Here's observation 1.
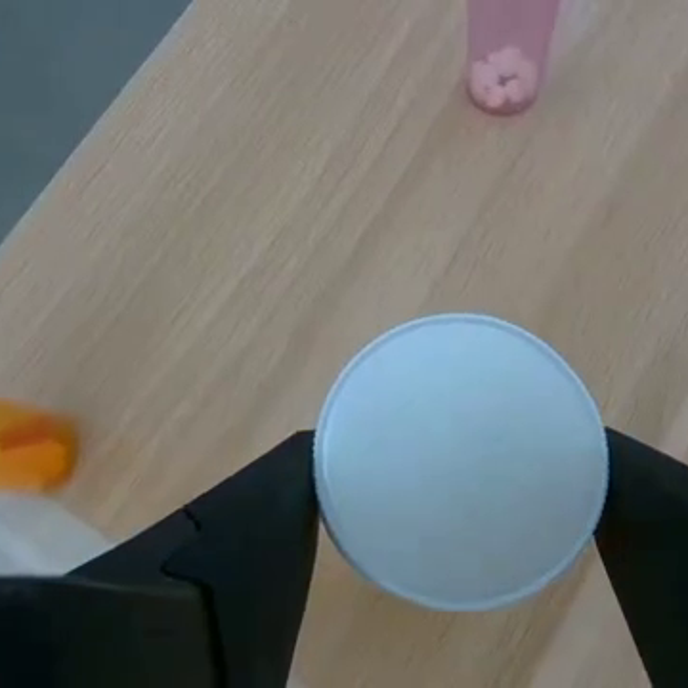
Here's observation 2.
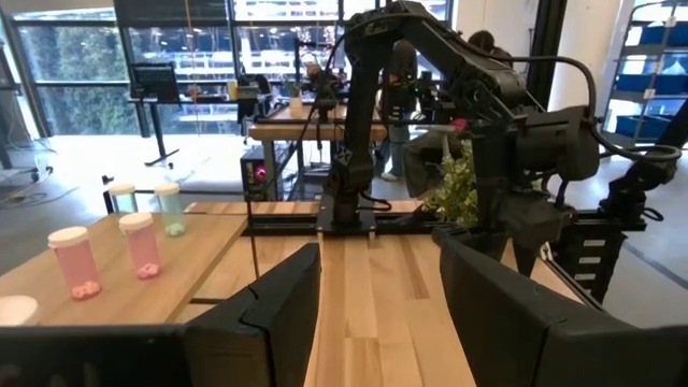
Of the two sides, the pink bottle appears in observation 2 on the left.
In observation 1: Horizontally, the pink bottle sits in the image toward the right.
